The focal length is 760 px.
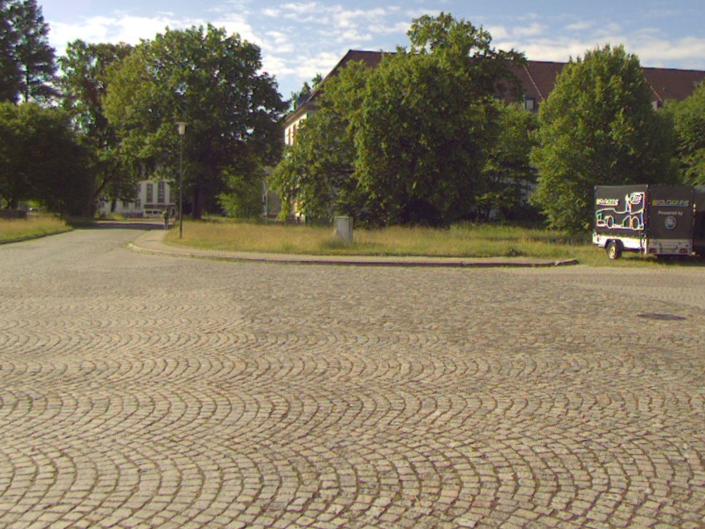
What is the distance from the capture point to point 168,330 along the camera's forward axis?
908 centimetres

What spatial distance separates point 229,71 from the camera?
2729 inches

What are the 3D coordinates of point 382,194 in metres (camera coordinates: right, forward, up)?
(1.57, 40.17, 3.57)

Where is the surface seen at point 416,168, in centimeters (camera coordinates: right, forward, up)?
(328, 3893, 472)

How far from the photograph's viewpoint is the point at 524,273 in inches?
721

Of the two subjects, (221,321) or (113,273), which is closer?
(221,321)

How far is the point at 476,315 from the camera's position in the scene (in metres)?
10.9

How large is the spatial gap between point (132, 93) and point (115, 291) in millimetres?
61633

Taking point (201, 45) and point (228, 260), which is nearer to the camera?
point (228, 260)

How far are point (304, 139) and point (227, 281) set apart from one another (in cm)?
3288

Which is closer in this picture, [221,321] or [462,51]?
[221,321]

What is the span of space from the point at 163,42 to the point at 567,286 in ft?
198

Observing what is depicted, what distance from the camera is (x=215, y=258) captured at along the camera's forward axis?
2244 cm

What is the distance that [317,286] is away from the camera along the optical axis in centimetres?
1438

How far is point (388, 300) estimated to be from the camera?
1243cm

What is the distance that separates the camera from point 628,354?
8.12m

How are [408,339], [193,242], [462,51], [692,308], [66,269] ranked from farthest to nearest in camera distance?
[462,51], [193,242], [66,269], [692,308], [408,339]

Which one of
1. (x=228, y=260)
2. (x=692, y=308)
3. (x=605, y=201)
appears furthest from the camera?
(x=605, y=201)

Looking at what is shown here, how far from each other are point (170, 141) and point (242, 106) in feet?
28.4

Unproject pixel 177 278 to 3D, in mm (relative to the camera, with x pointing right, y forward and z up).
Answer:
(-3543, 15391, -272)

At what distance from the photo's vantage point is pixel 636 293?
45.7 feet

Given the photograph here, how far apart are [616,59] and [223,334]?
162ft

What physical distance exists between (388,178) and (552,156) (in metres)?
11.8
